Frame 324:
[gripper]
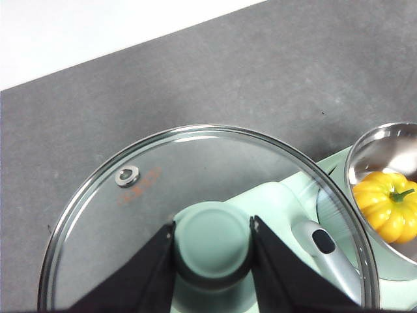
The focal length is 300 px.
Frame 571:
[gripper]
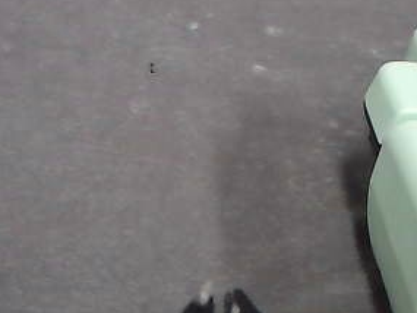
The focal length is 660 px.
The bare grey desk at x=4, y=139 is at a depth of 36.7 centimetres.
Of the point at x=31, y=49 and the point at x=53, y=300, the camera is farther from the point at x=31, y=49.
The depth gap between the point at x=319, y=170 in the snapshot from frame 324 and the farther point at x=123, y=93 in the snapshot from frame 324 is 34.3 centimetres.
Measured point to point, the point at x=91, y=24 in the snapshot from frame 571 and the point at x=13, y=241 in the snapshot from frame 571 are 25.0 centimetres apart.
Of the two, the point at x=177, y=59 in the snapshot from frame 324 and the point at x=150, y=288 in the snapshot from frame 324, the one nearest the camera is the point at x=150, y=288 in the snapshot from frame 324.
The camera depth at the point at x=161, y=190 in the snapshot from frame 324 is 16.5 centimetres.
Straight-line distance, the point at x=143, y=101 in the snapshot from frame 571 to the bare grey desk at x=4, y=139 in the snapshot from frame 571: 8.9 centimetres.
